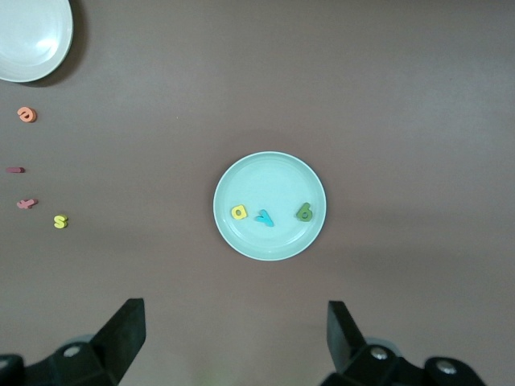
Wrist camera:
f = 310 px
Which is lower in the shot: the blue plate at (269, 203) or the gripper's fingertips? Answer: The gripper's fingertips.
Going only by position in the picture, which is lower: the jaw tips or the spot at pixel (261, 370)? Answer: The spot at pixel (261, 370).
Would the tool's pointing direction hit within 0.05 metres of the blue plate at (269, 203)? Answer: Yep.
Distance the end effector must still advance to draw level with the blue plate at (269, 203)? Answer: 40.6 centimetres.
